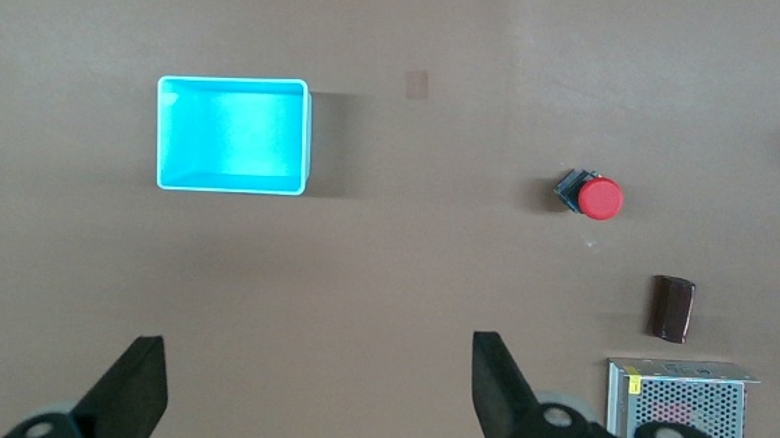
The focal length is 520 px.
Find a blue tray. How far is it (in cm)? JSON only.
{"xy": [232, 136], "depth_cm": 55.9}
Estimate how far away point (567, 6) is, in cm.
52.7
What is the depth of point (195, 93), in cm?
55.1
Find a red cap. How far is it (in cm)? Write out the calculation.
Location: (599, 198)
Edges: (579, 198), (623, 198)
Span in the image = 623 - 579 = 44 px
True span ≈ 4.0 cm
Distance from the camera = focal length * true span / span in the image = 520 * 4.0 / 44 = 47.3 cm
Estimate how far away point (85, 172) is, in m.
0.57
